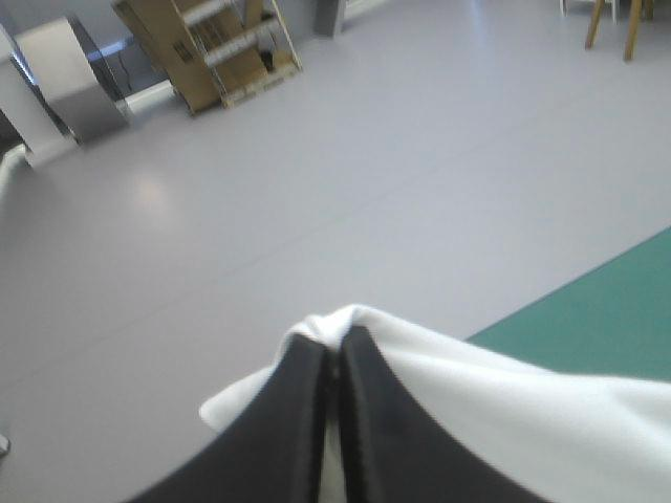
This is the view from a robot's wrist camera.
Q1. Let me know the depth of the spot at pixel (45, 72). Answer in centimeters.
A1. about 424.5 cm

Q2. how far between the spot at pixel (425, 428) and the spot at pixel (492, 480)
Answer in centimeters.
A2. about 1.5 cm

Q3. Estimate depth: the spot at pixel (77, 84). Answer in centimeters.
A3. about 432.0 cm

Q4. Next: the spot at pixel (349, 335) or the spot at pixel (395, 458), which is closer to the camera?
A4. the spot at pixel (395, 458)

